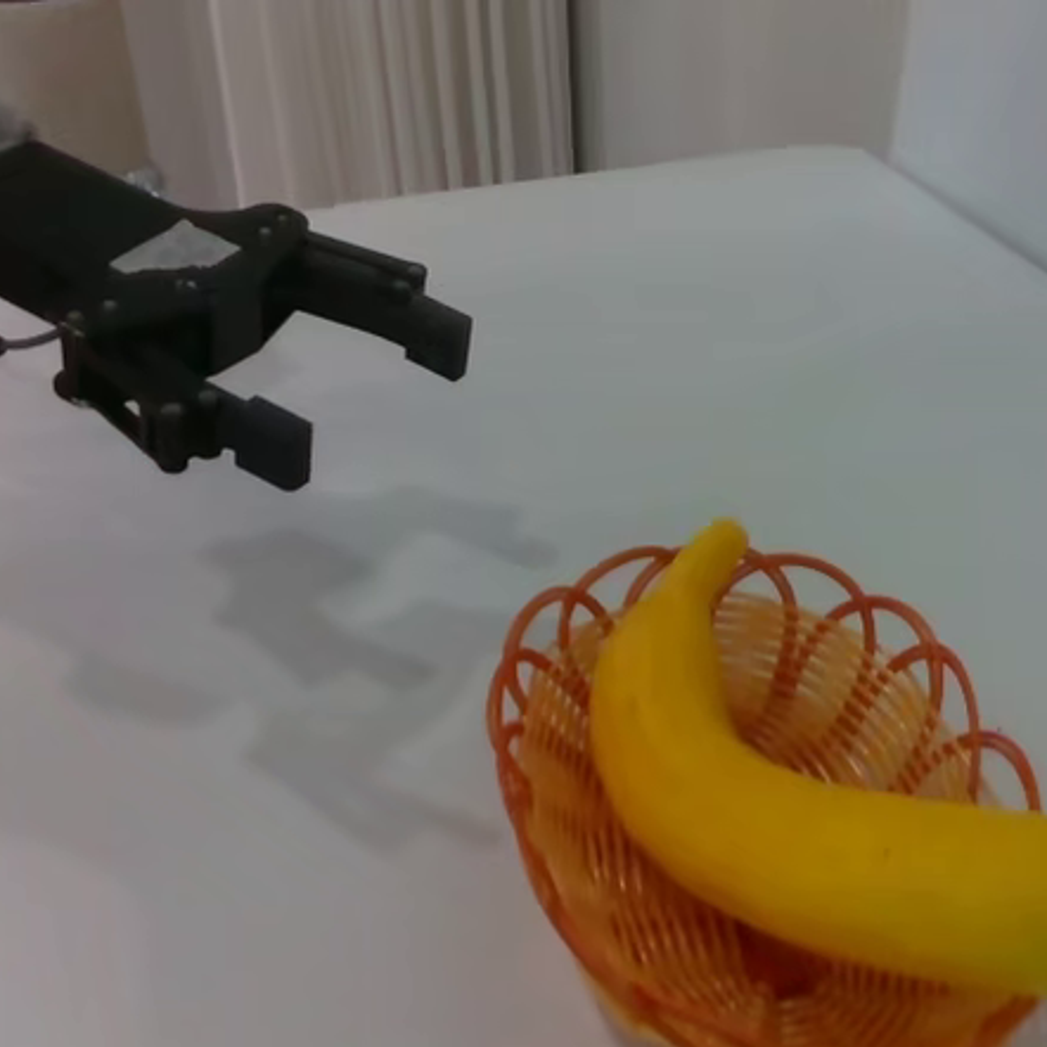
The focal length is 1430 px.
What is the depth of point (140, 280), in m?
0.369
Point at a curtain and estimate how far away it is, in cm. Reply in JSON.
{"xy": [375, 95], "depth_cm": 142.7}
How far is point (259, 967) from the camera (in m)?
0.346
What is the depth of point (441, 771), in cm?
40.1
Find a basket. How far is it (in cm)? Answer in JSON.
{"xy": [593, 913], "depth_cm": 34.4}
